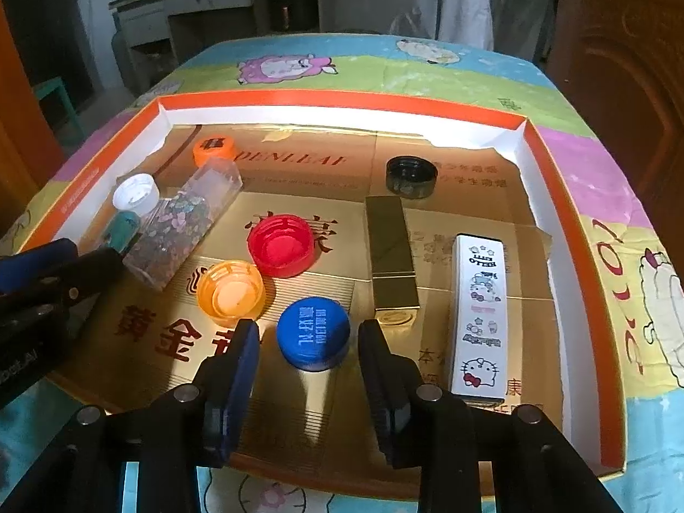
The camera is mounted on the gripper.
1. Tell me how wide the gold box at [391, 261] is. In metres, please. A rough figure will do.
0.02 metres
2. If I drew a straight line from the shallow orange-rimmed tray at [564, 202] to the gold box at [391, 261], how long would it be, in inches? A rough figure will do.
Looks like 4 inches.
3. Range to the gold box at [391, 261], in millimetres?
Its depth is about 137 millimetres.
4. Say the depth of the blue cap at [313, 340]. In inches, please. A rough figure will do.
It's roughly 5 inches from the lens.
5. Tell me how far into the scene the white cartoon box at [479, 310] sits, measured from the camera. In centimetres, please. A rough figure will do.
Its depth is about 13 centimetres.
